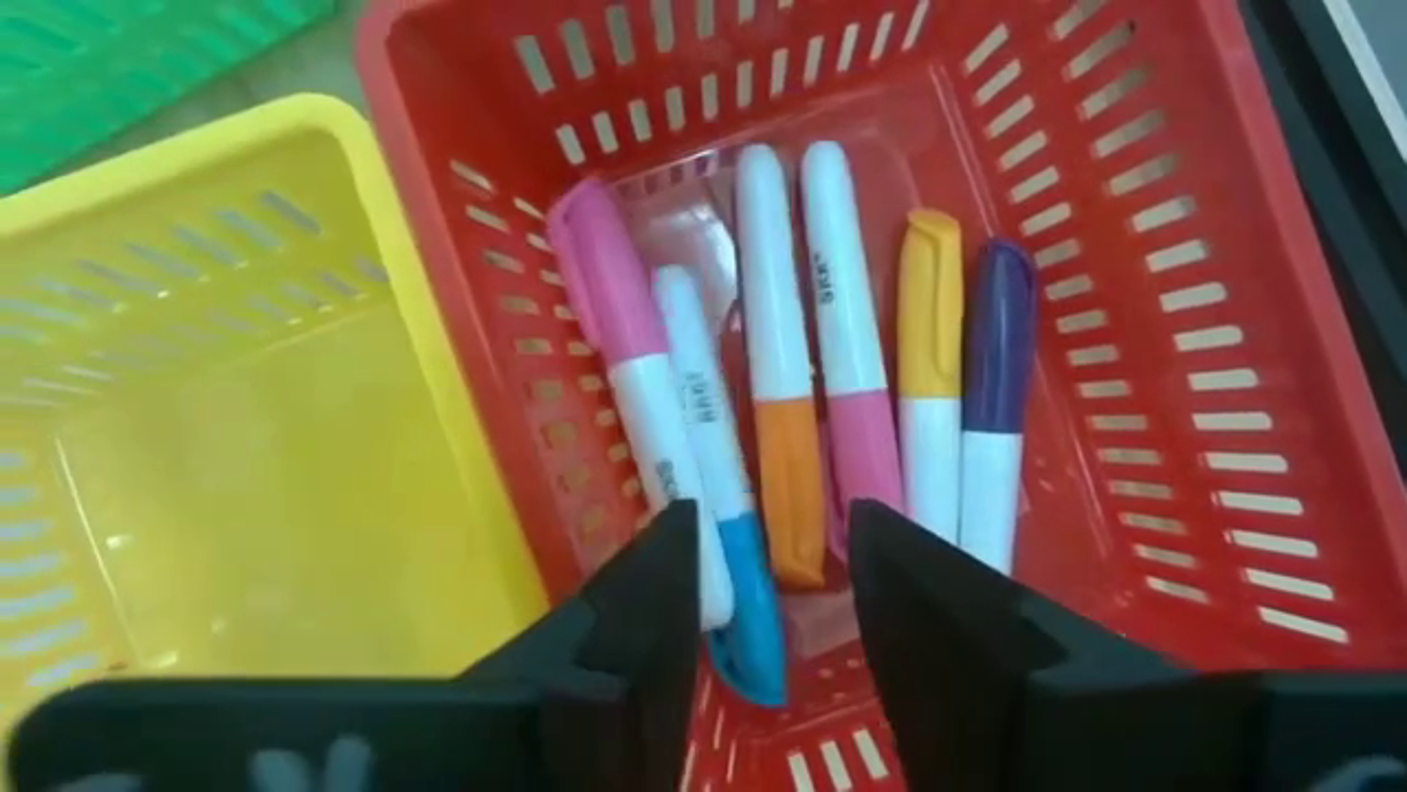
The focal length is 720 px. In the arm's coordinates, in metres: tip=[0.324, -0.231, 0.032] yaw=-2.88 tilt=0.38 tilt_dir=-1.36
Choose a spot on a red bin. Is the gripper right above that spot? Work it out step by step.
Red bin: pixel (440, 64)
Where the gripper would land: (757, 500)
Error right in the image ≈ -0.049 m
Error up in the image ≈ 0.066 m
Image right, in the arm's axes = (cos(yaw), sin(yaw)) = (cos(-2.88), sin(-2.88)) = (-0.966, -0.259)
Image up, in the arm's axes = (-sin(yaw), cos(yaw)) = (0.259, -0.966)
Move = error right * image right + error up * image up = -0.049 * (-0.966, -0.259) + 0.066 * (0.259, -0.966) = (0.064, -0.051) m
Target = tip + move = (0.324, -0.231) + (0.064, -0.051) = (0.388, -0.282) m
Length of the move = sqrt(0.064^2 + (-0.051)^2) = 0.082 m
Lined up (within 0.02 m)? 0.082 >= 0.02, so no
